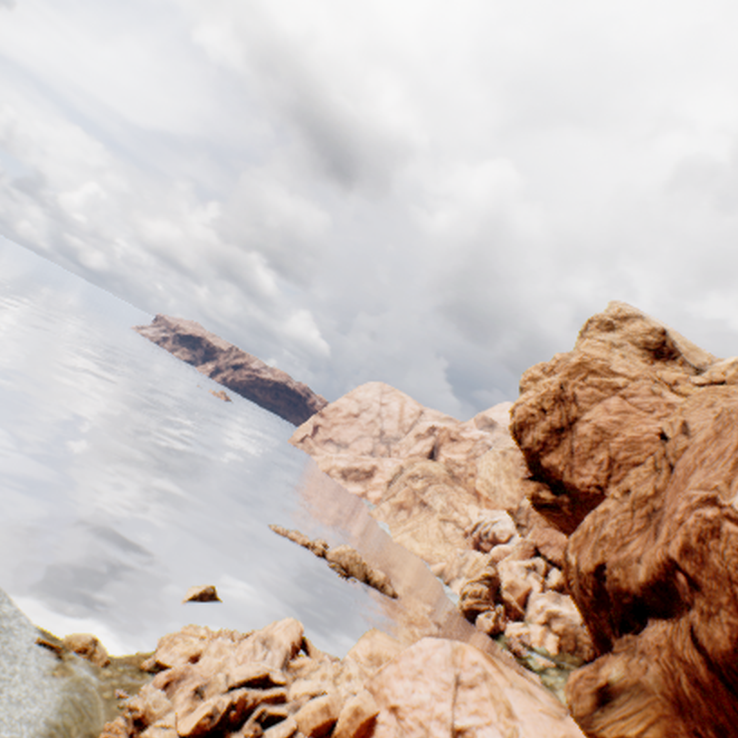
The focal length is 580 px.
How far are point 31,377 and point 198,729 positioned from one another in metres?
64.8

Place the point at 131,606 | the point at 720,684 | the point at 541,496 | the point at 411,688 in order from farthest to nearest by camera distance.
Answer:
the point at 541,496
the point at 131,606
the point at 411,688
the point at 720,684

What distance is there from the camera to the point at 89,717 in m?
24.8

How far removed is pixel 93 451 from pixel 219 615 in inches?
1086

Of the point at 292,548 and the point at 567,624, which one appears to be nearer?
the point at 292,548

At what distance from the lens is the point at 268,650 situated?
30.0 m

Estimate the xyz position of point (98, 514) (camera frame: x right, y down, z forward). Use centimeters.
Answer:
(-2216, 1173, 4625)

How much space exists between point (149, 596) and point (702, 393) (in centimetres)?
3464

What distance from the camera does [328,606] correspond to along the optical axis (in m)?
56.4

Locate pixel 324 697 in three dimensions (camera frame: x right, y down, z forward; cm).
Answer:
(-216, 1437, 2681)

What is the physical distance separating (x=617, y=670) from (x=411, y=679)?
10.5m

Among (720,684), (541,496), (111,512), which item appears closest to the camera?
(720,684)

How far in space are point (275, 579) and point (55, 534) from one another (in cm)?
2195

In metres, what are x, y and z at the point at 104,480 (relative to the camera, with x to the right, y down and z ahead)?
(-25.54, 10.53, 54.17)

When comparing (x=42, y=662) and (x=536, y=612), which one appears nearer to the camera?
(x=42, y=662)

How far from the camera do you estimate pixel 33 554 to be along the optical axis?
35490 mm

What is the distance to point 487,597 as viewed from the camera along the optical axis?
81065 millimetres

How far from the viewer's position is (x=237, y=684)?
86.6ft

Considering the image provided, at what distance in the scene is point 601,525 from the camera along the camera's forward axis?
24.2m

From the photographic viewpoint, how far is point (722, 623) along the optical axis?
14.8m

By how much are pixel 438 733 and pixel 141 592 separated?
2279cm

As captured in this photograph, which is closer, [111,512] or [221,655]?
[221,655]

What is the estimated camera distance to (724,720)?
1545 centimetres
